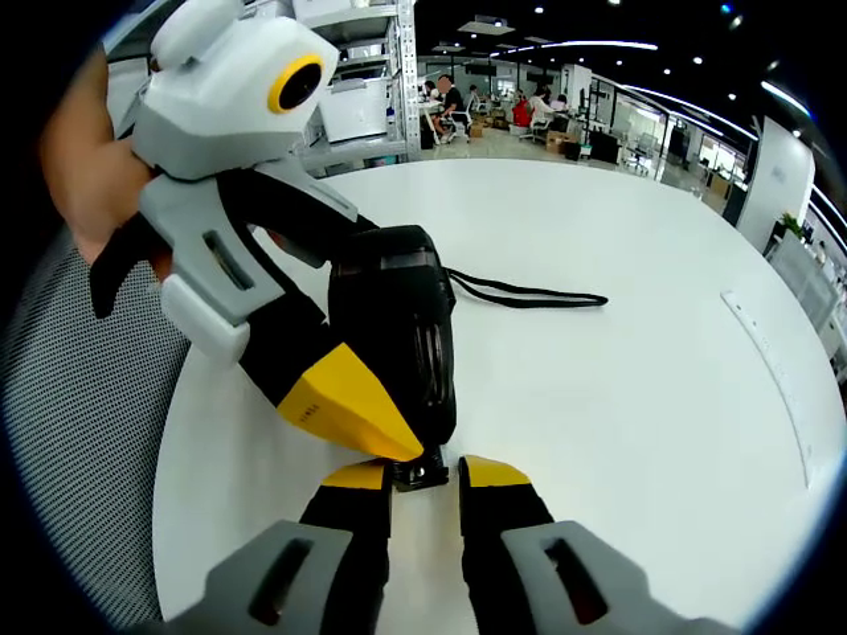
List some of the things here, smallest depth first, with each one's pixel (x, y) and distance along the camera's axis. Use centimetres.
metal shelf: [323, 154], 83.1 cm
white storage box: [354, 107], 83.4 cm
cardboard box: [556, 140], 308.4 cm
white office chair: [458, 130], 332.5 cm
white office chair: [539, 128], 339.6 cm

